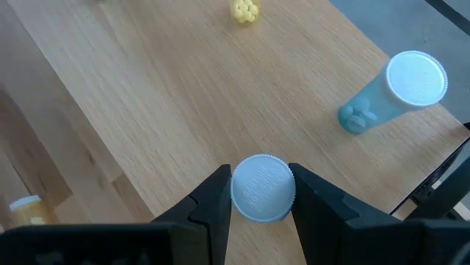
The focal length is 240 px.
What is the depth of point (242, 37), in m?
0.183
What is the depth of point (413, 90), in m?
0.102
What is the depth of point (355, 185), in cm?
15.4
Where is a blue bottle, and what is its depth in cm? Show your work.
Pixel: (262, 188)
Edges: (263, 154), (263, 222)
Size in pixels = 222 - 154 = 68 px
Physical size ~ 2.6 cm
Distance = focal length * physical size / size in pixels = 240 * 2.6 / 68 = 9.2 cm
